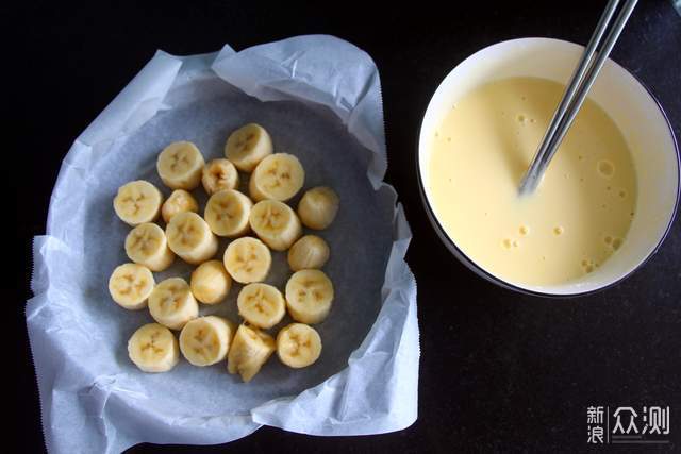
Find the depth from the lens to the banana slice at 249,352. about 67.2 cm
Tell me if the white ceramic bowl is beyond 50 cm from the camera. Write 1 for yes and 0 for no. 1
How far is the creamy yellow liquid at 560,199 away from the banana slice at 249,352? about 21.7 cm
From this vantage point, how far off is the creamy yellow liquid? about 67.0 cm
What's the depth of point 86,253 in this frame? about 71.3 cm
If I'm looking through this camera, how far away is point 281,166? about 71.2 cm
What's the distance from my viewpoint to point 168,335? about 68.8 cm
